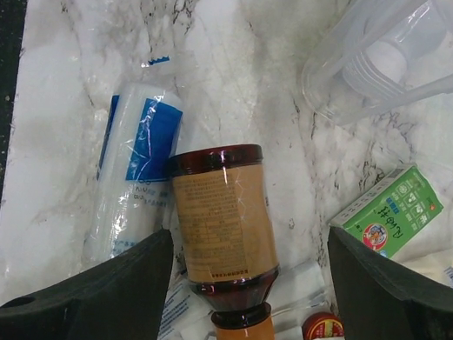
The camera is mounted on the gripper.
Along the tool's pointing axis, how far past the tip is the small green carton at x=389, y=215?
approximately 2.9 cm
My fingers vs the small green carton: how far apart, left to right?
7.6 cm to the right
